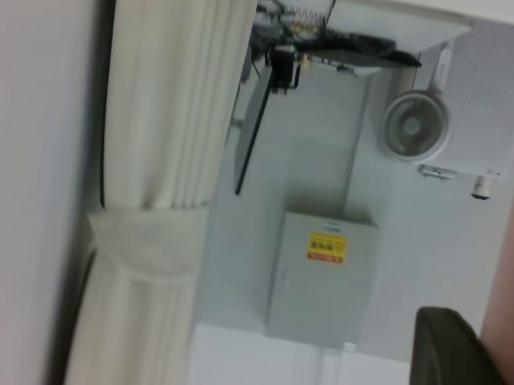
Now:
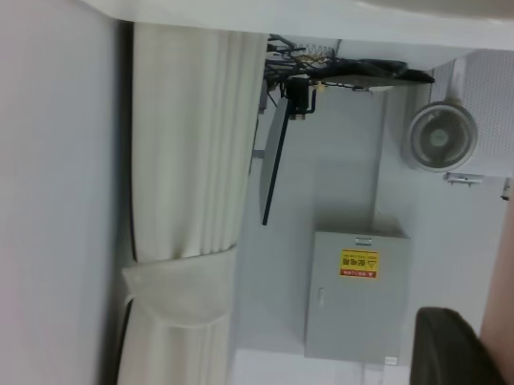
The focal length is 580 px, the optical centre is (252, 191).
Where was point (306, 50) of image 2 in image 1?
[296, 15]
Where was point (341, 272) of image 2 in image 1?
[308, 255]
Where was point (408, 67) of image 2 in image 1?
[396, 47]
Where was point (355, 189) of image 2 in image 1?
[330, 173]
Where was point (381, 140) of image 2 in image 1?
[360, 127]
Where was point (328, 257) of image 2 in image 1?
[296, 239]
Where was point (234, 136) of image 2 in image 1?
[218, 84]
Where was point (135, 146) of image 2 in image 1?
[111, 83]
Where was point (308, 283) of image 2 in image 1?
[274, 263]
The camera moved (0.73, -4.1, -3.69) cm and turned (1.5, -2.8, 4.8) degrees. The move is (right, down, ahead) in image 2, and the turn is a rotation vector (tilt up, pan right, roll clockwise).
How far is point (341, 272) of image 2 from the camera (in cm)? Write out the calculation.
Same point in image 1: (308, 255)
Lens distortion: small
Without the rotation = (308, 255) rotated by (-1.5, 2.8, -4.8) degrees = (343, 265)
Shift in y = 265 − 272 = -7 px, too small to triangulate
Depth ≈ 302.7 cm
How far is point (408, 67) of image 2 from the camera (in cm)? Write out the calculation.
Same point in image 1: (396, 47)
Lens distortion: small
Without the rotation = (396, 47) rotated by (-1.5, 2.8, -4.8) degrees = (413, 48)
Shift in y = 48 − 67 = -19 px
Pixels from centre = 48 − 191 = -143 px
Depth = (focal length × move down − pixels from centre × move ahead) ÷ shift = (580 × (-4.1) − (-143) × (-3.69)) ÷ (-19) = (-2378 − 527.67) ÷ (-19) = -2905.67 ÷ (-19) = 152.9 cm
